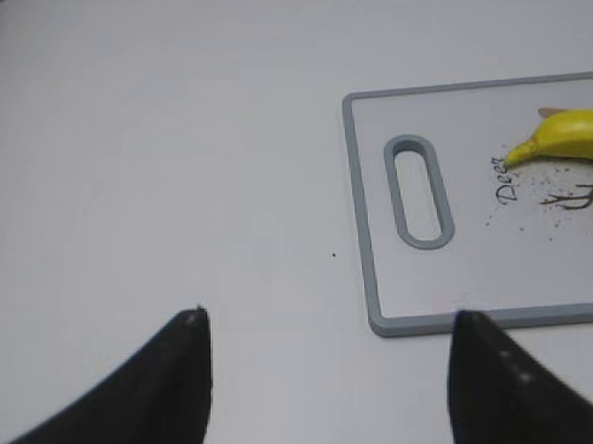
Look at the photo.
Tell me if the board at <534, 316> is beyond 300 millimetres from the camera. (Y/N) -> Y
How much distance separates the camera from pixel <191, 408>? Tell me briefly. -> About 107 millimetres.
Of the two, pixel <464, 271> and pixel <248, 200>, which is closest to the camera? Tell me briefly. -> Pixel <464, 271> is the nearer one.
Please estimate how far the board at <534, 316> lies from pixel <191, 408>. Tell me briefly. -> That's roughly 310 millimetres.
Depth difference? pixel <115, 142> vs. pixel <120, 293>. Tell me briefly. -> About 93 millimetres further away.
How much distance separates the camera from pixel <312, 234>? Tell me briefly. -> Maybe 428 millimetres.
